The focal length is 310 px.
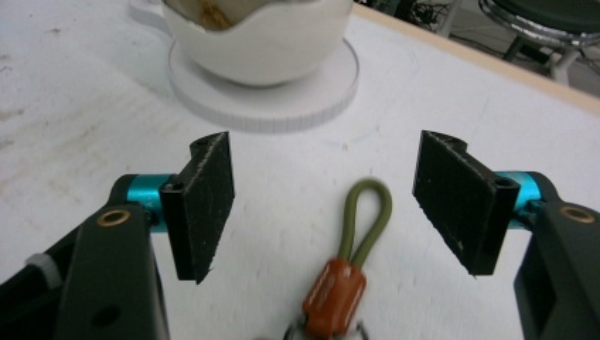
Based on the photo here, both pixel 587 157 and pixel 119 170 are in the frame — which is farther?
pixel 587 157

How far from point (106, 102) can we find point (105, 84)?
0.078 ft

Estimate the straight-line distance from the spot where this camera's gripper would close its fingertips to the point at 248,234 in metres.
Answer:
0.082

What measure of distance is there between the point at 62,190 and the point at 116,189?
0.453 ft

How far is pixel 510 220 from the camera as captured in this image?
7.9 cm

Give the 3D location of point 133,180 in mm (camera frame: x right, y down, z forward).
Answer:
(-47, 3, 86)

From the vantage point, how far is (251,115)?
223 mm

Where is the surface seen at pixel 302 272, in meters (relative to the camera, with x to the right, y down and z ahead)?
(0.001, 0.056, 0.168)

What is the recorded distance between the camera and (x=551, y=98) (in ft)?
0.985

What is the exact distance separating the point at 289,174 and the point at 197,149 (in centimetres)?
11.4

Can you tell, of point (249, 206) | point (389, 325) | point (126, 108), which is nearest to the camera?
point (389, 325)

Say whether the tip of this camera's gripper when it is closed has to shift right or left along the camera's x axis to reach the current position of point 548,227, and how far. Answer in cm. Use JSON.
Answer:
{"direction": "right", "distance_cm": 4.4}

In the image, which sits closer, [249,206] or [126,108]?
[249,206]

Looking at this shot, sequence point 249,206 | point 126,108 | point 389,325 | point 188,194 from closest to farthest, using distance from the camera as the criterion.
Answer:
point 188,194 < point 389,325 < point 249,206 < point 126,108

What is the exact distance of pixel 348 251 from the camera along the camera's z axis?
0.171 meters

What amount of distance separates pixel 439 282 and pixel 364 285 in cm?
4.8

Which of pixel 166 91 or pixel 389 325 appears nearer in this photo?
pixel 389 325

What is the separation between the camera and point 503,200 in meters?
0.074

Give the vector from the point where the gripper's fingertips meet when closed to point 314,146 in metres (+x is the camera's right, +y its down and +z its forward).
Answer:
(0.002, -0.023, 0.115)

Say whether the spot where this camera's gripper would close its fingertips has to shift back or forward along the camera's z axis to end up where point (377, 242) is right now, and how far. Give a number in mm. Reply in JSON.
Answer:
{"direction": "forward", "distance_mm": 71}

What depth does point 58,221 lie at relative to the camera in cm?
17.2

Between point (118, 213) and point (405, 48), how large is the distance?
1.088ft

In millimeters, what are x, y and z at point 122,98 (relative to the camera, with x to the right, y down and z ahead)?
(-139, -56, 239)

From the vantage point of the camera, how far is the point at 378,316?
15.7 centimetres

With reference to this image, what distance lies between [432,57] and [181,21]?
25.4cm

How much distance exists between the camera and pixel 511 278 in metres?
0.177

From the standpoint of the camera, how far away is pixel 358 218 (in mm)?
192
